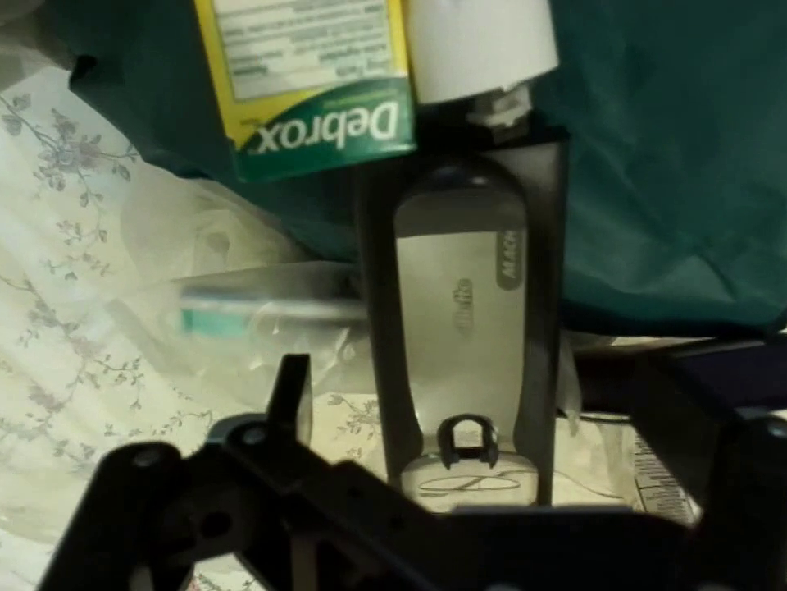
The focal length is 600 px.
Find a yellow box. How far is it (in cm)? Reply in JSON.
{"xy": [318, 90], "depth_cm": 13.6}
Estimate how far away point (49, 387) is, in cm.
53.5
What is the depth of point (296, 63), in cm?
13.3
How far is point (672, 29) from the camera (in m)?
0.136
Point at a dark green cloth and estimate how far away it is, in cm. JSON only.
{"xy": [696, 181], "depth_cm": 15.9}
